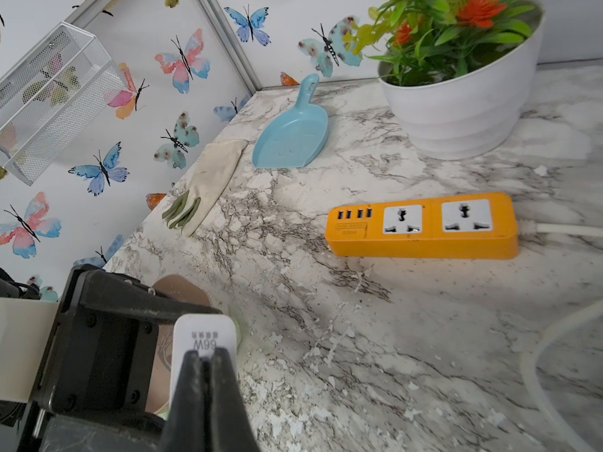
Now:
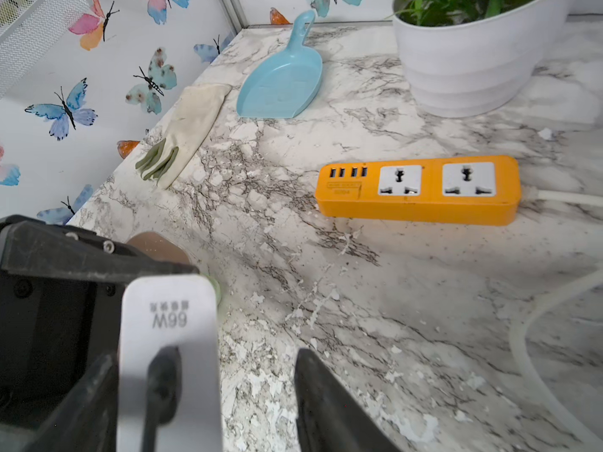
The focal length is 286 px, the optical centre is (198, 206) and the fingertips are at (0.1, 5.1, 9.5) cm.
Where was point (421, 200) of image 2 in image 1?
[424, 237]
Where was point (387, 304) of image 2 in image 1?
[401, 340]
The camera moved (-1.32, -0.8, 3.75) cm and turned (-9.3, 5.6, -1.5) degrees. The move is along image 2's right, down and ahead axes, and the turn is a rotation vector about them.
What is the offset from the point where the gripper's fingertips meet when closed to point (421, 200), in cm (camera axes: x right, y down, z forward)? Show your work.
Match in image 1: (424, 237)
Lens distortion: small
Corrected for the turn = (424, 237) rotated by (9.3, -5.6, 1.5) degrees = (380, 195)
Shift in x = 380 - 421 = -41 px
Pixels from centre = 380 - 198 = 182 px
Depth = (focal length * move right - pixels from centre * move ahead) / shift = (286 * (-1.32) - 182 * 3.75) / (-41) = (-377.52 - 682.5) / (-41) = -1060.02 / (-41) = 25.9 cm
Right of the camera = (x - centre x) * depth / focal length = (421 - 198) * 25.9 / 286 = 20.2 cm
Down from the camera = (y - centre y) * depth / focal length = (200 - 206) * 25.9 / 286 = -0.5 cm
Offset = (right, down, depth) - fingertips = (20.2, -0.5, 25.9) - (0.1, 5.1, 9.5) = (20.1, -5.6, 16.4) cm
Would closing now pinch that exact spot? no
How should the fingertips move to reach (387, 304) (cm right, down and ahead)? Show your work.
Match in image 1: (401, 340)
Lens distortion: small
Corrected for the turn = (401, 340) rotated by (9.3, -5.6, 1.5) degrees = (349, 285)
Shift in x = 349 - 387 = -38 px
Pixels from centre = 349 - 198 = 151 px
Depth = (focal length * move right - pixels from centre * move ahead) / shift = (286 * (-1.32) - 151 * 3.75) / (-38) = (-377.52 - 566.25) / (-38) = -943.77 / (-38) = 24.8 cm
Right of the camera ≈ 16.4 cm
Down from the camera ≈ 8.0 cm
Offset = (right, down, depth) - fingertips = (16.4, 8.0, 24.8) - (0.1, 5.1, 9.5) = (16.3, 2.9, 15.3) cm
Would closing now pinch that exact spot? no
